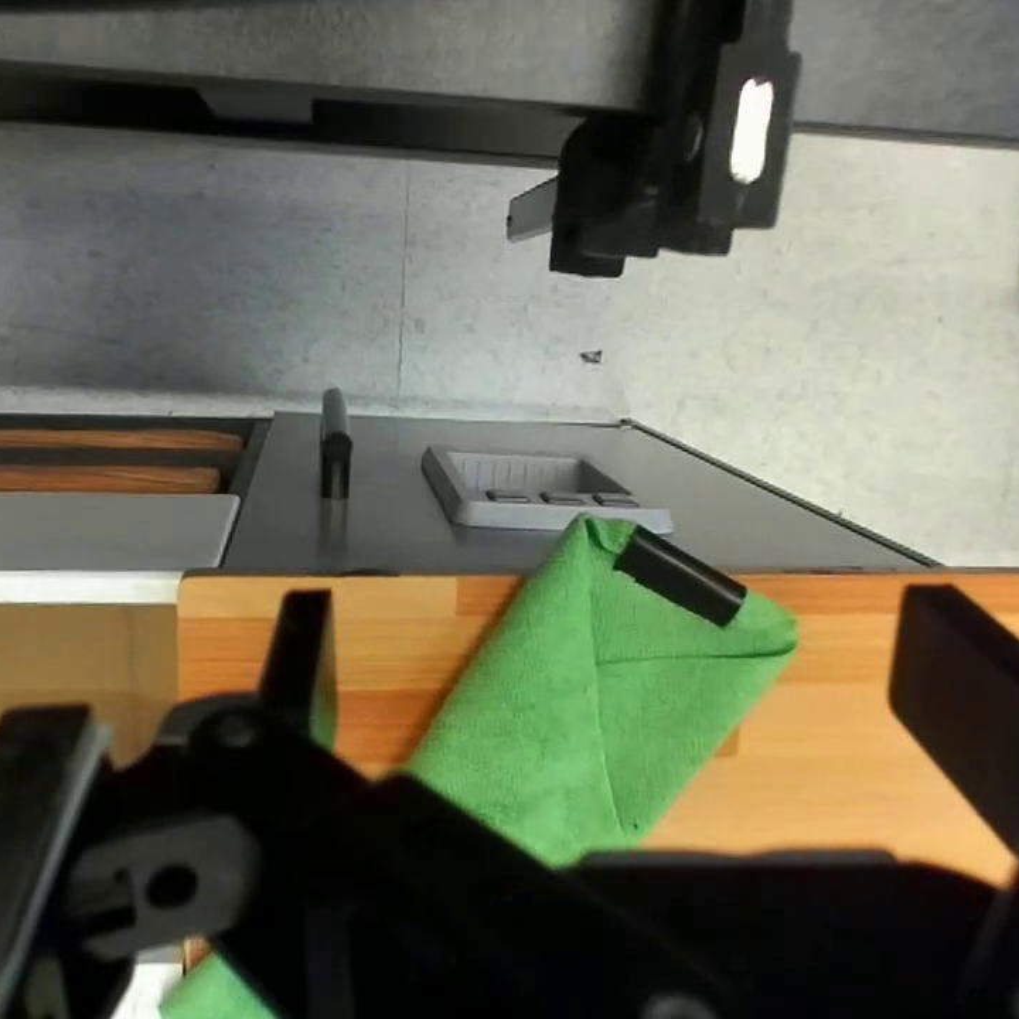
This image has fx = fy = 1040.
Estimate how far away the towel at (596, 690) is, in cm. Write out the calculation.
True size: about 9.2 cm
Edges: (498, 623), (702, 763)
Size in pixels = sqrt((702 - 498)^2 + (763 - 623)^2) = 247 px
Depth = focal length * true size / size in pixels = 1040 * 9.2 / 247 = 38.7 cm
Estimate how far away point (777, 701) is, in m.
0.418
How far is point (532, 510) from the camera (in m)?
0.505
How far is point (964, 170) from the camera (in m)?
0.970
